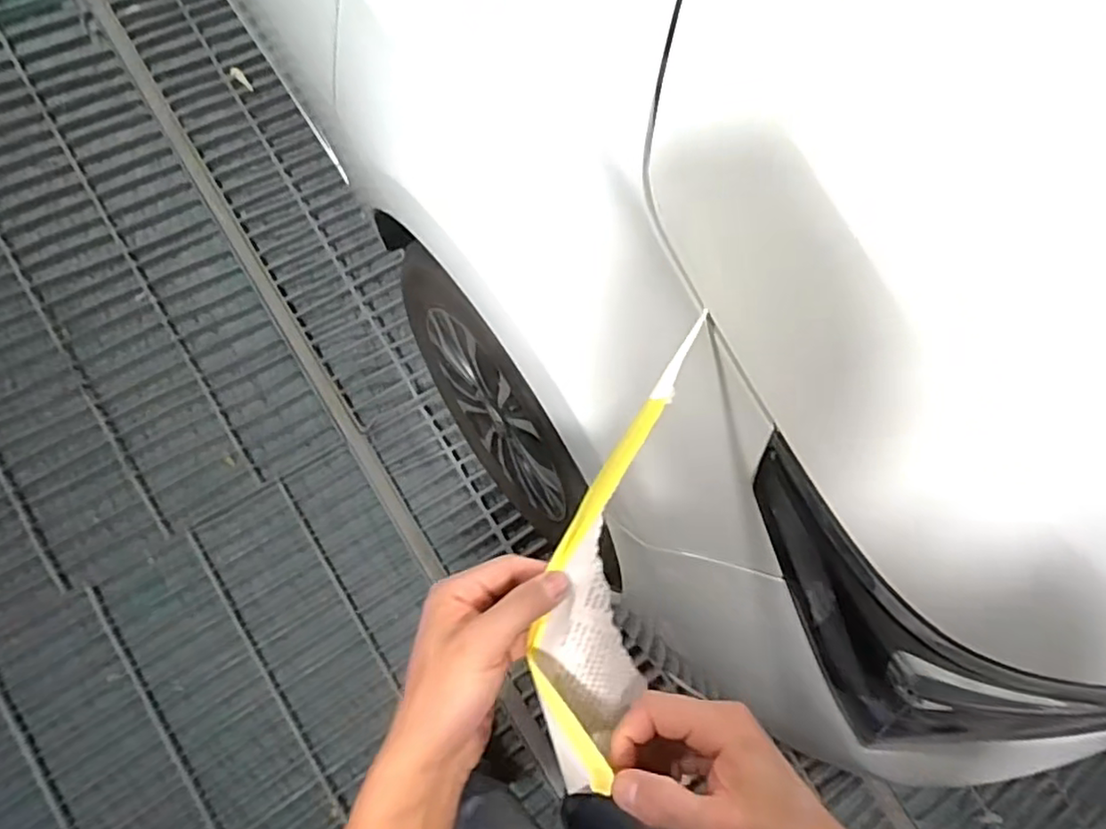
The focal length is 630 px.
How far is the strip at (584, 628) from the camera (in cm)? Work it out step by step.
Opposite edges: (682, 343), (605, 796)
Physical size ≈ 28.9 cm
Size in the image = sqrt((682 - 605)^2 + (796 - 343)^2) = 459 px
Depth = focal length * physical size / size in the image = 630 * 28.9 / 459 = 39.7 cm
